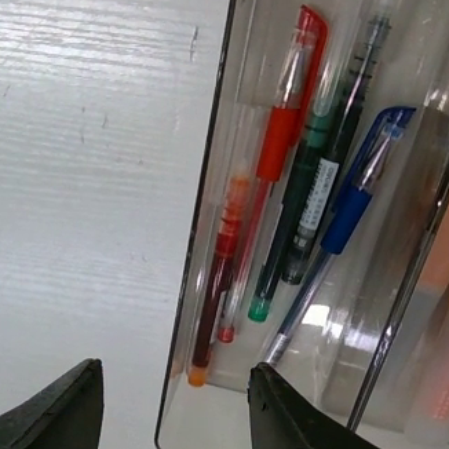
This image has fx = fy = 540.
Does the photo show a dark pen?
yes
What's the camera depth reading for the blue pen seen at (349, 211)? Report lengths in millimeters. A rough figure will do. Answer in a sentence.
I'd estimate 225 mm.
